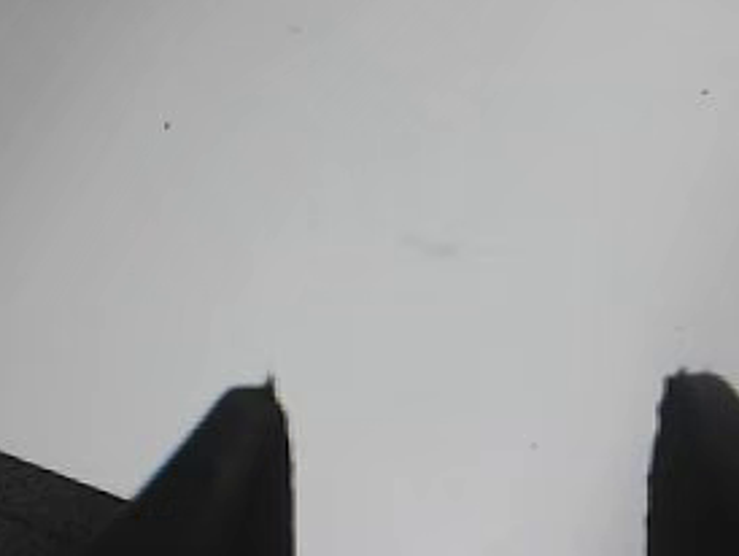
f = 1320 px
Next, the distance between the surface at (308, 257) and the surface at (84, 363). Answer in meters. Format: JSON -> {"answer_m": 0.067}
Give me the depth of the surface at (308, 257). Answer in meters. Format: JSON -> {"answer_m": 0.362}
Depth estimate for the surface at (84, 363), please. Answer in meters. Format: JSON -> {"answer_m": 0.371}
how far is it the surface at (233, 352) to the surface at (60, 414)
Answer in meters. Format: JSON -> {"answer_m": 0.050}
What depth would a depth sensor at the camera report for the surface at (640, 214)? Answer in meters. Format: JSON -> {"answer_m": 0.341}
